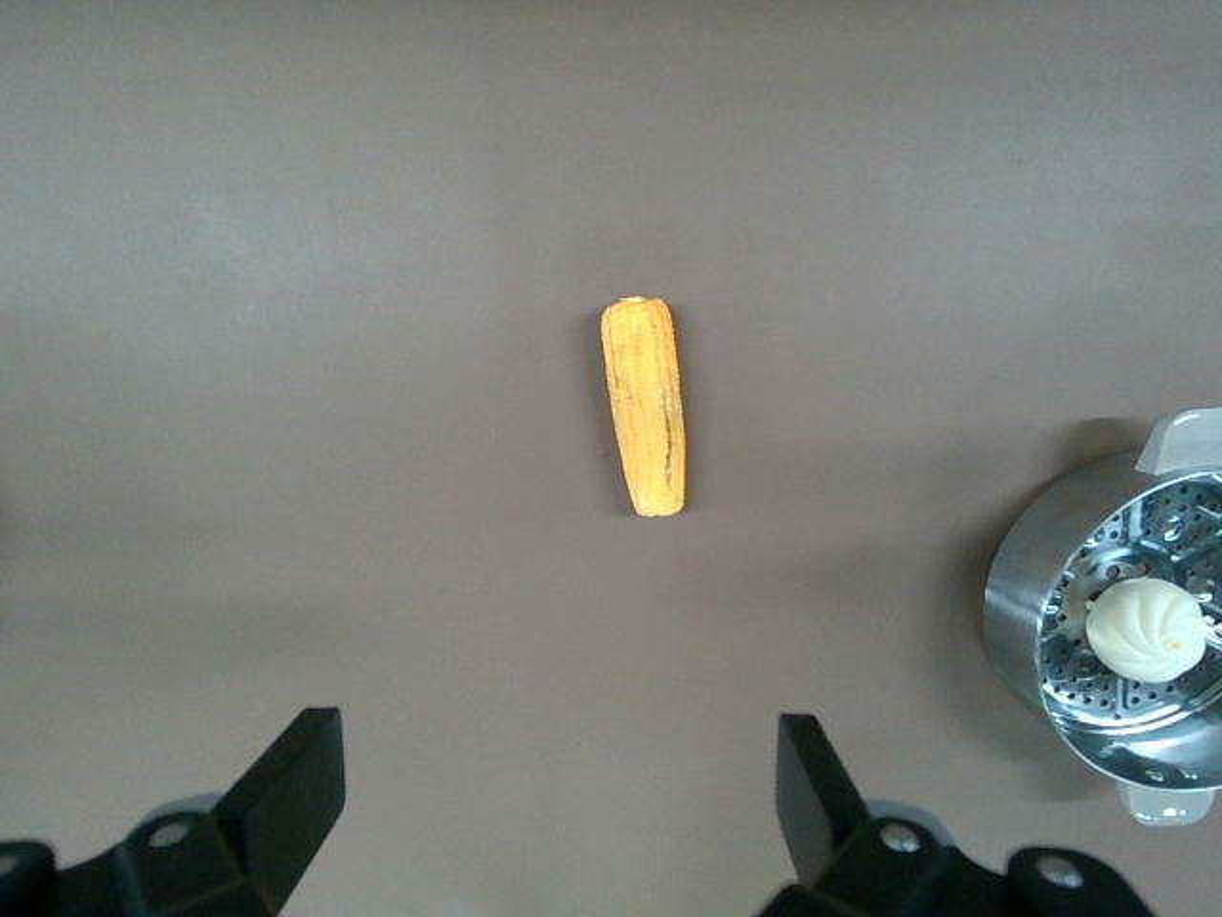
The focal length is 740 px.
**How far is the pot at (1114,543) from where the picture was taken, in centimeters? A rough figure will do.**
58 centimeters

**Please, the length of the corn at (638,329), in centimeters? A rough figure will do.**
15 centimeters

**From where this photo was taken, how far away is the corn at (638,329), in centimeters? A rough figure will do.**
50 centimeters

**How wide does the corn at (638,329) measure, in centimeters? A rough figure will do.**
5 centimeters

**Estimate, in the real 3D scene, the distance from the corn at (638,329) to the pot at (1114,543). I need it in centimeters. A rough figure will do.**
41 centimeters

